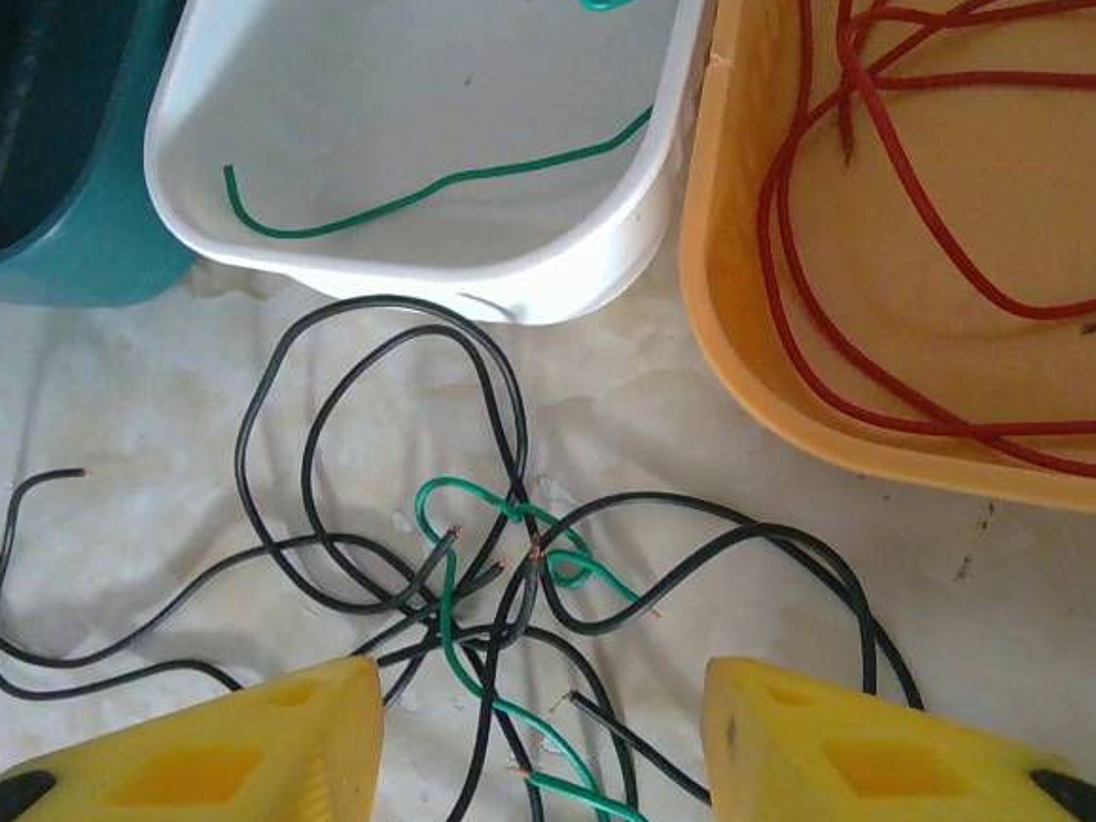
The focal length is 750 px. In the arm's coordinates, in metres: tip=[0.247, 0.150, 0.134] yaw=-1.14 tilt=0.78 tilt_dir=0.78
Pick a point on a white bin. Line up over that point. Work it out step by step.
White bin: at (351, 74)
Where the gripper would land: (682, 653)
Gap right in the picture ≈ -0.113 m
Gap up in the picture ≈ 0.214 m
Picture right, in the arm's axes = (cos(yaw), sin(yaw)) = (cos(-1.14), sin(-1.14)) = (0.418, -0.909)
Picture up, in the arm's axes = (-sin(yaw), cos(yaw)) = (0.909, 0.418)
Move = gap right × picture right + gap up × picture up = -0.113 × (0.418, -0.909) + 0.214 × (0.909, 0.418) = (0.147, 0.192) m
Target = tip + move = (0.247, 0.150) + (0.147, 0.192) = (0.394, 0.342) m
Distance to move = √(0.147² + 0.192²) = 0.242 m
Lined up already (within 0.02 m)? 0.242 ≥ 0.02, so no
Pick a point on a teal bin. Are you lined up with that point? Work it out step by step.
Teal bin: at (52, 40)
Where the gripper would land: (682, 653)
Gap right in the picture ≈ -0.278 m
Gap up in the picture ≈ 0.275 m
Picture right, in the arm's axes = (cos(yaw), sin(yaw)) = (cos(-1.14), sin(-1.14)) = (0.418, -0.909)
Picture up, in the arm's axes = (-sin(yaw), cos(yaw)) = (0.909, 0.418)
Move = gap right × picture right + gap up × picture up = -0.278 × (0.418, -0.909) + 0.275 × (0.909, 0.418) = (0.134, 0.368) m
Target = tip + move = (0.247, 0.150) + (0.134, 0.368) = (0.381, 0.518) m
Distance to move = √(0.134² + 0.368²) = 0.392 m
Lined up (within 0.02 m)? 0.392 ≥ 0.02, so no
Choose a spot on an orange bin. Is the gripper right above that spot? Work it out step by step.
Orange bin: at (1032, 173)
Where the gripper would land: (682, 653)
Gap right in the picture ≈ 0.105 m
Gap up in the picture ≈ 0.128 m
Picture right, in the arm's axes = (cos(yaw), sin(yaw)) = (cos(-1.14), sin(-1.14)) = (0.418, -0.909)
Picture up, in the arm's axes = (-sin(yaw), cos(yaw)) = (0.909, 0.418)
Move = gap right × picture right + gap up × picture up = 0.105 × (0.418, -0.909) + 0.128 × (0.909, 0.418) = (0.160, -0.042) m
Target = tip + move = (0.247, 0.150) + (0.160, -0.042) = (0.407, 0.108) m
Distance to move = √(0.160² + (-0.042)²) = 0.165 m
Lined up (within 0.02 m)? 0.165 ≥ 0.02, so no
